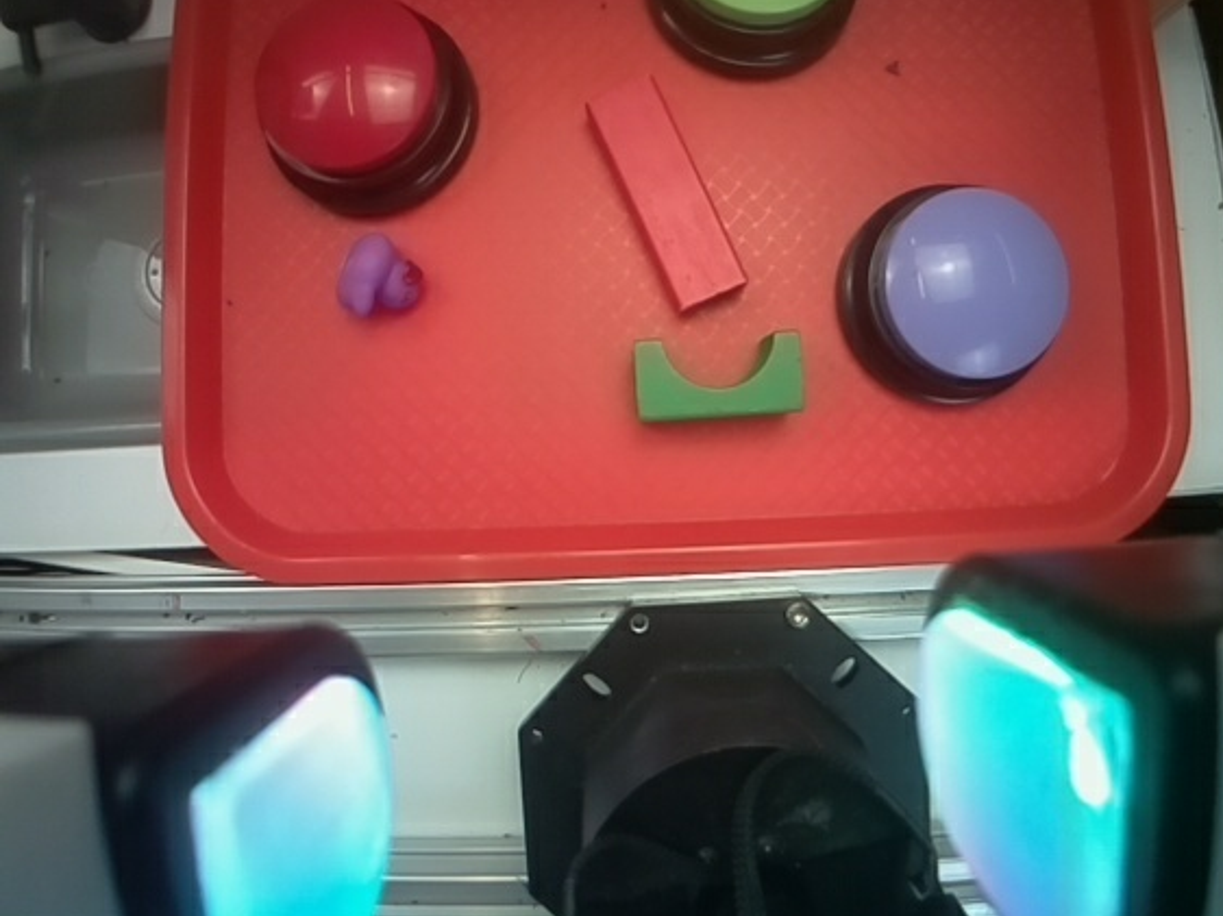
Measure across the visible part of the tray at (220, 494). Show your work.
Real size: about 40.8 cm
Opposite edges: (166, 233), (1176, 233)
Size in the image = 1176 - 166 = 1010 px
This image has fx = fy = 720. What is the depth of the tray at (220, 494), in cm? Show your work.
Distance from the camera = focal length * real size / size in the image = 720 * 40.8 / 1010 = 29.1 cm
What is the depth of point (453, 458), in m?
0.283
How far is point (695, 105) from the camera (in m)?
0.291
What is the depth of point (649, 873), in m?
0.187
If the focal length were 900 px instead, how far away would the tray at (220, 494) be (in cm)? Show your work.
Distance from the camera = focal length * real size / size in the image = 900 * 40.8 / 1010 = 36.4 cm
